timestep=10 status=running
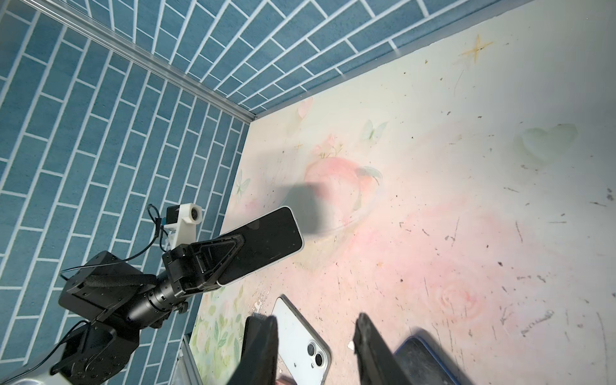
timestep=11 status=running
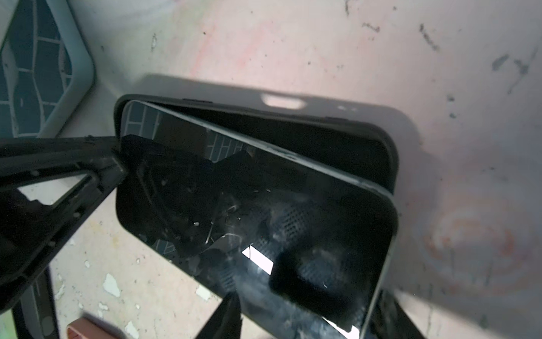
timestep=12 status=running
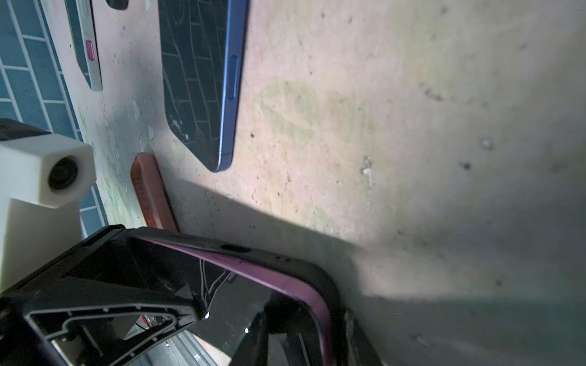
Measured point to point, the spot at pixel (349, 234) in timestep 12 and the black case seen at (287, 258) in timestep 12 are 0.035 m apart.
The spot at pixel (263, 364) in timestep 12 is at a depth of 0.076 m.
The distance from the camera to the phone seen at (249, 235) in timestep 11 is 0.108 m.
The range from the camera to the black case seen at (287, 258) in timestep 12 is 0.103 m.
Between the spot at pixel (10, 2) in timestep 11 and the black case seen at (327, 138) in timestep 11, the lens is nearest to the black case seen at (327, 138) in timestep 11.
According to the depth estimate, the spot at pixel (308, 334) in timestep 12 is 0.081 m from the camera.
